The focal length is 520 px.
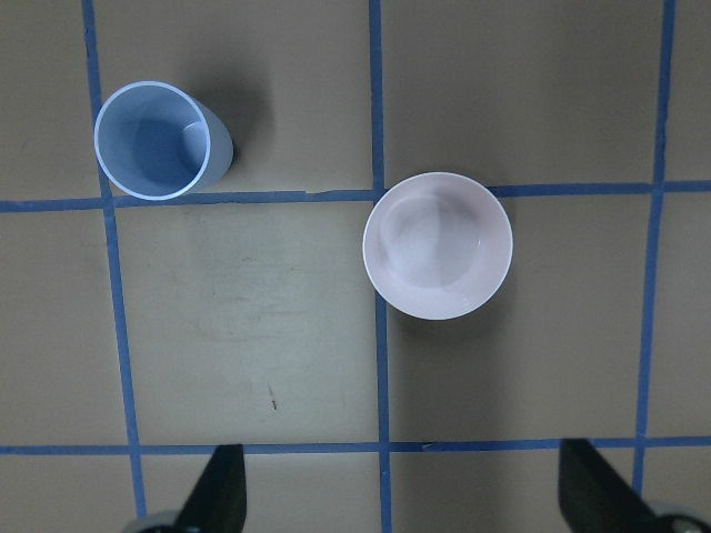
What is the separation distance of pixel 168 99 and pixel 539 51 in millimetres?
299

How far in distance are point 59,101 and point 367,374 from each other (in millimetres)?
362

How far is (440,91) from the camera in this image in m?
0.434

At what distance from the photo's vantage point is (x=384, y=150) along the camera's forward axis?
1.455 feet

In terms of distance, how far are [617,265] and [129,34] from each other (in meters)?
0.465

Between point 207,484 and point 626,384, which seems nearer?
point 207,484

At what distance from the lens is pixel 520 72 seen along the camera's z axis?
16.92 inches

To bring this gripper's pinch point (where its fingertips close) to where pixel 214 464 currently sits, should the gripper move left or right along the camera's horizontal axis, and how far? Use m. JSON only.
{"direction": "left", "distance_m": 0.049}

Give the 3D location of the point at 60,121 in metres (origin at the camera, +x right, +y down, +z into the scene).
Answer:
(-0.258, -0.128, 0.446)

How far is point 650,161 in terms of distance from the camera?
439mm

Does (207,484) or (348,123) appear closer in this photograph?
(207,484)

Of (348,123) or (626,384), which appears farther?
(626,384)

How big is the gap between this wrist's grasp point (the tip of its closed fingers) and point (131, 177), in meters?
0.305

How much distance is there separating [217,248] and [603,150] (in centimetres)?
34.6

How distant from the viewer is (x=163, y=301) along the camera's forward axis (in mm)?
472

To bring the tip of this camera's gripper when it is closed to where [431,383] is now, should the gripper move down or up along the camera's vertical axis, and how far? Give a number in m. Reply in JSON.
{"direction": "down", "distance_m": 0.050}

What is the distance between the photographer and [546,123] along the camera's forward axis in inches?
17.17

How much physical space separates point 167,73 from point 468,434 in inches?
16.60

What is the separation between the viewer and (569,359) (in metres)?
0.472

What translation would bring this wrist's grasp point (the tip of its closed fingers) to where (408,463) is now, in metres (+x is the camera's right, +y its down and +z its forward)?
(0.035, 0.130, 0.334)

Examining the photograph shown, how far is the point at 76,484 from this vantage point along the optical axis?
50.6 centimetres

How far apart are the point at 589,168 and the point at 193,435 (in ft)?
1.430

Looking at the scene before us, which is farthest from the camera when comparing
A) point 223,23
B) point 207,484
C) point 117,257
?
point 117,257

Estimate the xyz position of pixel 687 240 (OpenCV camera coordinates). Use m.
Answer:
(0.288, -0.025, 0.450)

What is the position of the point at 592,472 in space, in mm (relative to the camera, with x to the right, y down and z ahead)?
(57, 50, 125)

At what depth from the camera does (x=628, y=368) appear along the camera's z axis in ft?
1.549

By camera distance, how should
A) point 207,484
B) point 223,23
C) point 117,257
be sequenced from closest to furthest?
point 207,484 → point 223,23 → point 117,257
